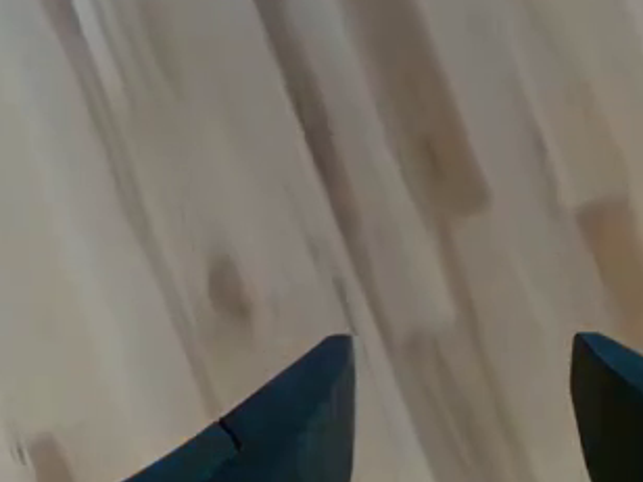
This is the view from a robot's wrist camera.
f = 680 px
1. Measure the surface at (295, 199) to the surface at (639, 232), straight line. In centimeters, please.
Taking depth into account, the surface at (295, 199) and the surface at (639, 232) are 20.3 centimeters apart.
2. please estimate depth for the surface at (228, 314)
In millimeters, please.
Seen from the camera, the surface at (228, 314) lies at a depth of 352 millimeters.
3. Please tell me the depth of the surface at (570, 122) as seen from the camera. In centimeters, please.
Along the camera's viewing axis, the surface at (570, 122) is 38.2 centimeters out.
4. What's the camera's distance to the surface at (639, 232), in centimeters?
In this image, the depth of the surface at (639, 232) is roughly 38.0 centimeters.
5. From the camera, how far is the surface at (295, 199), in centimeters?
The surface at (295, 199) lies at roughly 36.2 centimeters from the camera.
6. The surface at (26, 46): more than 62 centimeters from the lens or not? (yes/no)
no
